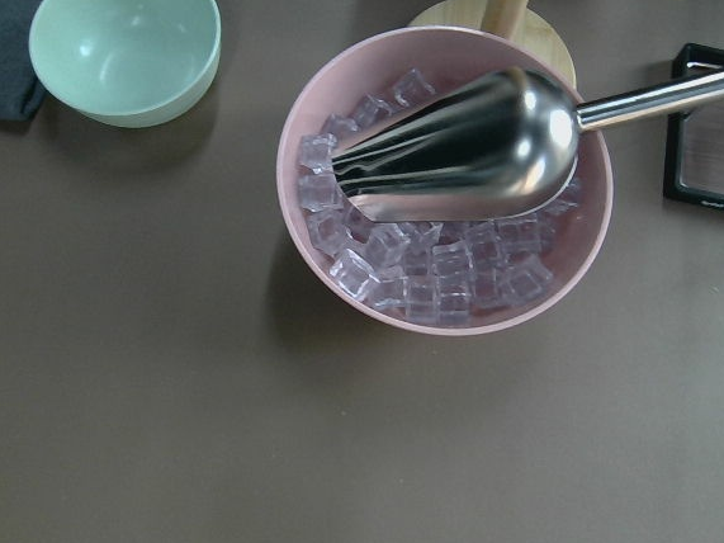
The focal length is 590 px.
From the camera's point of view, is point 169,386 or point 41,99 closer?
point 169,386

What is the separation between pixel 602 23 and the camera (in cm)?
48.6

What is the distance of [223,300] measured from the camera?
42.1cm

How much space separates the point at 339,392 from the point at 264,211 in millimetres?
145

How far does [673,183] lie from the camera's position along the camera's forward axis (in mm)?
439

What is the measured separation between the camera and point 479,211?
14.07 inches

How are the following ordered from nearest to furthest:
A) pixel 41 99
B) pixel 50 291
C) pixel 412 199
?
pixel 412 199, pixel 50 291, pixel 41 99

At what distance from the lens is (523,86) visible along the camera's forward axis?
0.339 m

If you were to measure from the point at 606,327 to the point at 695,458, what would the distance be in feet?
0.336

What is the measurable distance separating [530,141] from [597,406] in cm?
19.4

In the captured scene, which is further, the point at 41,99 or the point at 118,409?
the point at 41,99

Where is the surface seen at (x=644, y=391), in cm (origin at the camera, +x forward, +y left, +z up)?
(40.7, -19.6, -8.3)

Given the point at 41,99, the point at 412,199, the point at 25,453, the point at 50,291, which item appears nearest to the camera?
the point at 412,199

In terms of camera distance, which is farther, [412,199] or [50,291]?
[50,291]

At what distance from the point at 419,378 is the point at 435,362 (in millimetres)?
16

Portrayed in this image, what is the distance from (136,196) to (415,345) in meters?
0.236

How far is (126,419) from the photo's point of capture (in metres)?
0.398

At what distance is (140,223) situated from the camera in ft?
1.429

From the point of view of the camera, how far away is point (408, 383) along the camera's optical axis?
1.335ft

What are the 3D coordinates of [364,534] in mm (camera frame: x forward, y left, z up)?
(381, -2, -170)

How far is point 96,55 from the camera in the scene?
1.491 ft

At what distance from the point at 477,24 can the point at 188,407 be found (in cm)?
37.2

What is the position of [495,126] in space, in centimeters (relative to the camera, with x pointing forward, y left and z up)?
(33.7, -7.7, 8.4)
